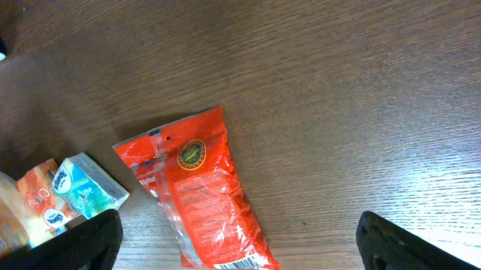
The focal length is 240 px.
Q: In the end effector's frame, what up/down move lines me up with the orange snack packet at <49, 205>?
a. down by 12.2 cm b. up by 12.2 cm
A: a
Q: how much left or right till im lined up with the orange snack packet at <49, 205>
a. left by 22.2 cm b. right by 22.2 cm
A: a
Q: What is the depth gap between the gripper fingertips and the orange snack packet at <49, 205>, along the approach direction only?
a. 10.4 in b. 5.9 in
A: b
